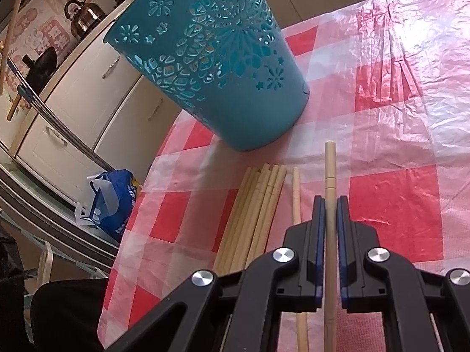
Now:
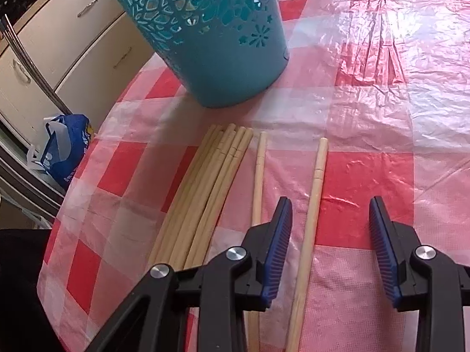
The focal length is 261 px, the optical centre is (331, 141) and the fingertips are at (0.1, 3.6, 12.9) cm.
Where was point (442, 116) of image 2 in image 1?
[459, 122]
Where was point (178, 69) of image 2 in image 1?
[207, 121]
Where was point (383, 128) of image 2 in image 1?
[404, 146]
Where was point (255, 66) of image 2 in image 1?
[277, 107]
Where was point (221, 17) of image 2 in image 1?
[234, 70]
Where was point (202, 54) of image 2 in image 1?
[226, 106]
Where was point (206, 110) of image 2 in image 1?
[241, 154]
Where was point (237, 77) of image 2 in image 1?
[262, 119]
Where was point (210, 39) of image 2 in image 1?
[229, 91]
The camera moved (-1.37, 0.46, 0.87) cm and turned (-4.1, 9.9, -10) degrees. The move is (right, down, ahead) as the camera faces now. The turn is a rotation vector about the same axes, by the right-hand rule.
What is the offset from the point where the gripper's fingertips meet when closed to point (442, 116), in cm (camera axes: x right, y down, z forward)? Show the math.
Same point in image 1: (459, 122)
Lens distortion: too large to triangulate
Depth ~ 15.5 cm
Right of the camera ~ 7.1 cm
Down from the camera ~ -1.6 cm
Offset = (right, down, depth) - fingertips = (7.1, -1.6, 15.5) - (0.1, 3.6, 12.9) = (7.0, -5.2, 2.6) cm
Between the fingers? no
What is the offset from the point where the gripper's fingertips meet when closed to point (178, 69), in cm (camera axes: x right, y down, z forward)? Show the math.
Same point in image 1: (207, 121)
Lens distortion: too large to triangulate
Depth ~ 16.6 cm
Right of the camera ~ -11.5 cm
Down from the camera ~ -5.4 cm
Offset = (right, down, depth) - fingertips = (-11.5, -5.4, 16.6) - (0.1, 3.6, 12.9) = (-11.6, -9.0, 3.7) cm
Between the fingers? no
